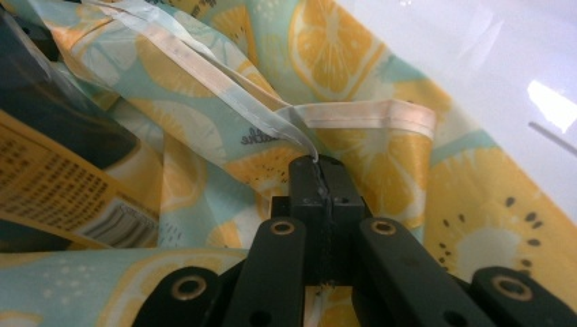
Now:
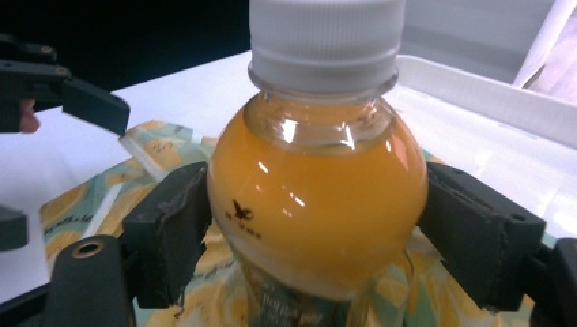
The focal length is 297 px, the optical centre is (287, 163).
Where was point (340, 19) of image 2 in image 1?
out of view
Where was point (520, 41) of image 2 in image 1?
out of view
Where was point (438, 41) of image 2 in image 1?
out of view
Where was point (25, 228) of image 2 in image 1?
out of view
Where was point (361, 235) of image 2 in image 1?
out of view
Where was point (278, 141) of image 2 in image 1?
out of view
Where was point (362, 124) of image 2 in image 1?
out of view
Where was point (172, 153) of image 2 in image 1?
out of view
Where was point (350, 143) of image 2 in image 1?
out of view
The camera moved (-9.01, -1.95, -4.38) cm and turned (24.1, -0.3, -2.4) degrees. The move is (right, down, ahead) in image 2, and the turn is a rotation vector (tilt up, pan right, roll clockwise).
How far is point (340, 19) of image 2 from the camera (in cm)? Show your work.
Same point in image 1: out of view, so can't triangulate
Depth by eye ≈ 5.3 cm
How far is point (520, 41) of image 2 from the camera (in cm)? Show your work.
Same point in image 1: out of view, so can't triangulate
Depth by eye ≈ 130.2 cm
